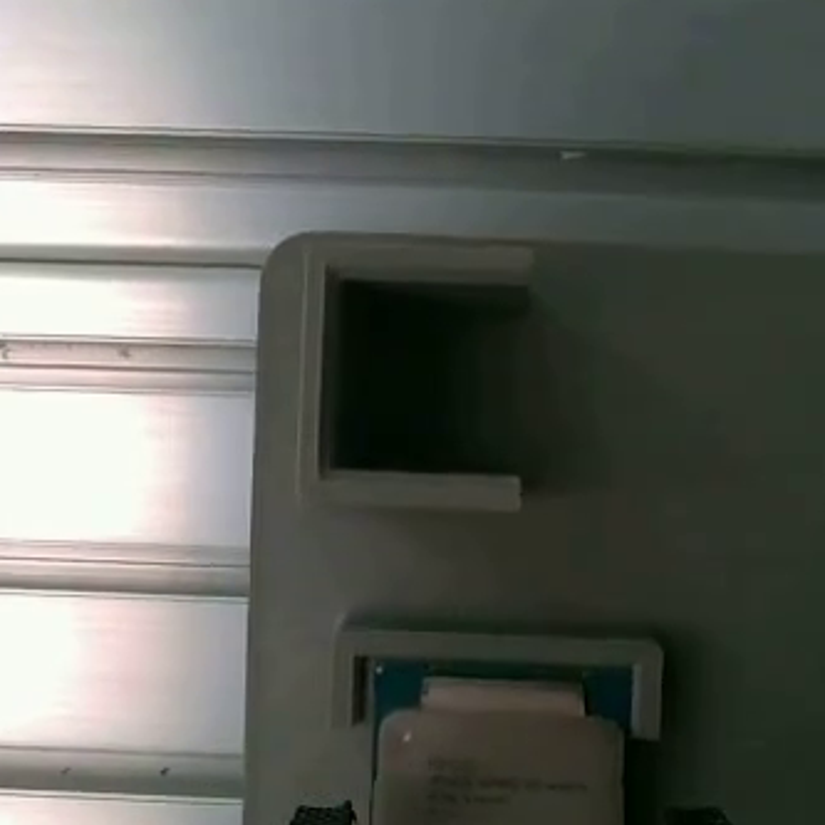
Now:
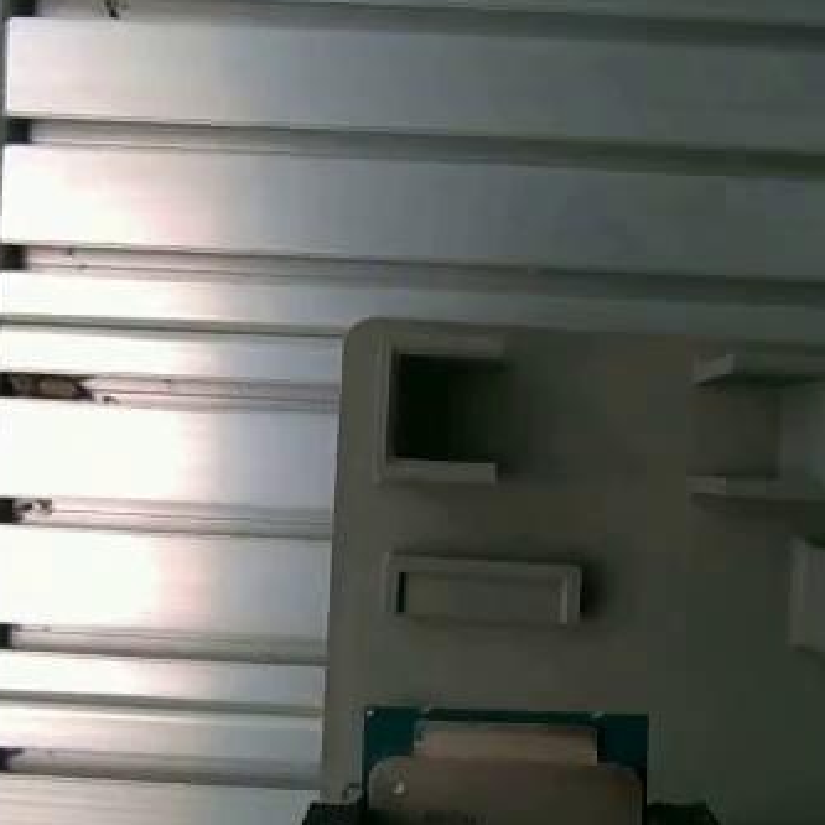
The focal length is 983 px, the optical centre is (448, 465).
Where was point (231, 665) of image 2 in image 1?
[100, 798]
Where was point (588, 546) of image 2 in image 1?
[668, 609]
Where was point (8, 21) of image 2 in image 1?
out of view
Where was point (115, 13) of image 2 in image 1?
out of view
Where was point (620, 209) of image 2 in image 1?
[719, 51]
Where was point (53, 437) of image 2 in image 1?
out of view
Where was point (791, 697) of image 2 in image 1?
out of view
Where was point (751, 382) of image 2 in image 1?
out of view
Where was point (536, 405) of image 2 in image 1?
[587, 372]
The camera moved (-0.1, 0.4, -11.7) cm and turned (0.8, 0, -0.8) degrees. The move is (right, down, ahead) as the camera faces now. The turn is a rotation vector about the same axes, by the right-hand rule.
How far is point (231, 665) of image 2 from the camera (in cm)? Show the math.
In image 1: (100, 798)
Lens distortion: small
With the camera's turn undone = (100, 798) rotated by (-0.8, 0, 0.8) degrees = (94, 808)
Disparity in y = 808 − 665 = 143 px
Pixels from centre = 808 − 465 = 343 px
Depth = (focal length × move down − pixels from centre × move ahead) ÷ disparity = (983 × 0.4 − 343 × (-11.7)) ÷ 143 = (393.2 − (-4013.1)) ÷ 143 = 4406.3 ÷ 143 = 30.8 cm
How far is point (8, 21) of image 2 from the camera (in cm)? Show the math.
In image 1: out of view, so can't triangulate
Depth by eye ≈ 30.3 cm
